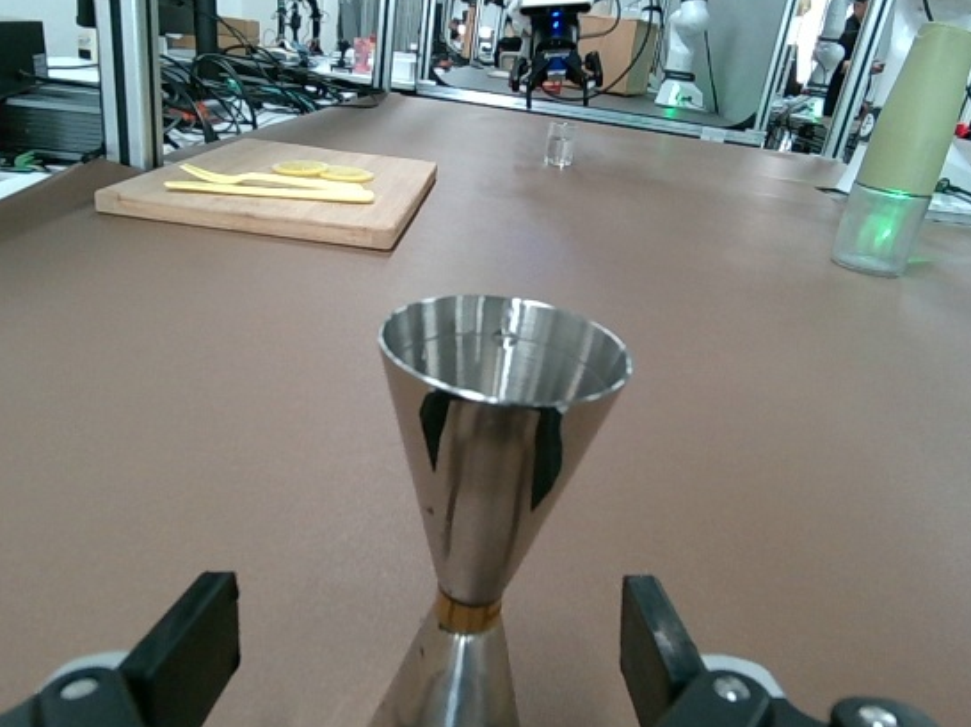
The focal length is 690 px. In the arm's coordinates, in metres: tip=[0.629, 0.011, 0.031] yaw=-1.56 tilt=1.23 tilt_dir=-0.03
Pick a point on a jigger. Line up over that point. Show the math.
Jigger: pixel (498, 482)
Going straight down, the gripper lands at: (432, 589)
Gap right in the image ≈ 0.009 m
Gap up in the image ≈ -0.025 m (measured parallel to the ground, though from here the point appears above the landing spot)
Image right, in the arm's axes = (cos(yaw), sin(yaw)) = (cos(-1.56), sin(-1.56)) = (0.011, -1.000)
Image up, in the arm's axes = (-sin(yaw), cos(yaw)) = (1.000, 0.011)
Move = gap right · image right + gap up · image up = 0.009 · (0.011, -1.000) + (-0.025) · (1.000, 0.011) = (-0.025, -0.009) m
Goal = tip + move = (0.629, 0.011) + (-0.025, -0.009) = (0.604, 0.002) m
Distance to move = √((-0.025)² + (-0.009)²) = 0.027 m
Already lined up (within 0.02 m)? 0.027 ≥ 0.02, so no
